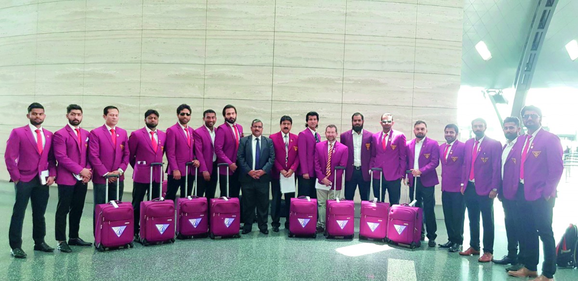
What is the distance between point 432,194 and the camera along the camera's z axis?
4.88 metres

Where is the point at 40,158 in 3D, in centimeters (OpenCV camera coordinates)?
(-271, 19, 392)

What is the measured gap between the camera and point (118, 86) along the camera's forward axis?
694 centimetres

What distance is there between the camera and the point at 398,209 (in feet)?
15.4

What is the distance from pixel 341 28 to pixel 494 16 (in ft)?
27.0

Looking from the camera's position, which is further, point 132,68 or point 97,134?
point 132,68

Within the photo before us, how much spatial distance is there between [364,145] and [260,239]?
2.01m

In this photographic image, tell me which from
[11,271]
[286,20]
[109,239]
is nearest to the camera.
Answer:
[11,271]

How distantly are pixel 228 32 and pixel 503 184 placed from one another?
5133mm

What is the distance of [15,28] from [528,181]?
31.5 ft

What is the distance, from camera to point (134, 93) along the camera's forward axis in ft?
22.6

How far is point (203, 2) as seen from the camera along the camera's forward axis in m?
6.77

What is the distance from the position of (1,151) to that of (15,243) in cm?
524

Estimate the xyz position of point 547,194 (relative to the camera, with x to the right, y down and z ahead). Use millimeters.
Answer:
(2407, 498, 3350)

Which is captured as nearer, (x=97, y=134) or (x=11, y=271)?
(x=11, y=271)

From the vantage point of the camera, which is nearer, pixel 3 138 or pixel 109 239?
pixel 109 239

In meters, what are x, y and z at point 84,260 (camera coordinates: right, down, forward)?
(-2.11, 1.25, 3.72)

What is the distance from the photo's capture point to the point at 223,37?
675cm

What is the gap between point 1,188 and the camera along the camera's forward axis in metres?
7.77

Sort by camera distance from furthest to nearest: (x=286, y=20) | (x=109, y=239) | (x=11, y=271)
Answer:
1. (x=286, y=20)
2. (x=109, y=239)
3. (x=11, y=271)

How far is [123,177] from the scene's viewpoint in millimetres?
4633

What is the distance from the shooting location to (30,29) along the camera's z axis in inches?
296

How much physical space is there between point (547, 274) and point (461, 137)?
3.94 metres
